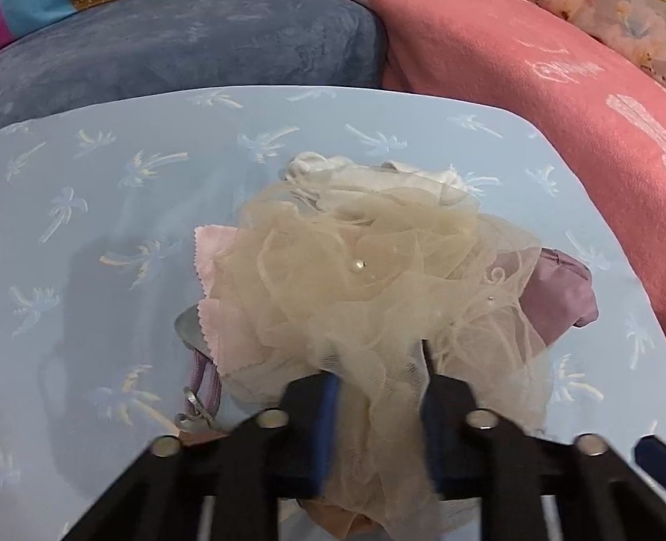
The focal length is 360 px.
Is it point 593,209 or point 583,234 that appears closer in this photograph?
point 583,234

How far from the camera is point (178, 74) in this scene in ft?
1.278

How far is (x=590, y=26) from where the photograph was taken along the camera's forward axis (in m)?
0.660

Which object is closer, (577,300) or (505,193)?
(577,300)

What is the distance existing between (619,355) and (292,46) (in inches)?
22.20

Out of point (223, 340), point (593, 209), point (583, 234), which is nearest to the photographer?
point (223, 340)

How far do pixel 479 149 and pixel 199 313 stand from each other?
10.72 inches

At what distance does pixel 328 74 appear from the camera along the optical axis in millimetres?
553

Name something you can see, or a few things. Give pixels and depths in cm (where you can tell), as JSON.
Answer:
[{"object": "pink blanket", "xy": [638, 138], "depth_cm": 30.6}, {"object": "mauve garment", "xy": [561, 297], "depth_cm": 14.7}, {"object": "blue-grey cushion", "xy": [184, 38], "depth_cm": 39.3}, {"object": "light blue palm-print cloth", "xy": [49, 203]}, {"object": "pink cloth", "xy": [211, 253]}]

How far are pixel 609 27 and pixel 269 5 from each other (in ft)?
2.960

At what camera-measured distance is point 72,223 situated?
20.8 centimetres

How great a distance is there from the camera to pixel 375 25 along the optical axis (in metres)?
0.528

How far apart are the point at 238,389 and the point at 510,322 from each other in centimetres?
11.1

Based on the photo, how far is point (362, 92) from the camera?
12.84 inches

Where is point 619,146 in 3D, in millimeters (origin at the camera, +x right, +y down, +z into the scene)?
(333, -147, 310)

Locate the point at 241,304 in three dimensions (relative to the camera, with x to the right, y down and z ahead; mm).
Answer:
(-39, 15, 151)

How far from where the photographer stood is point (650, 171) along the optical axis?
0.952ft

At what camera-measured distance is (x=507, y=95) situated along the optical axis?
402 mm
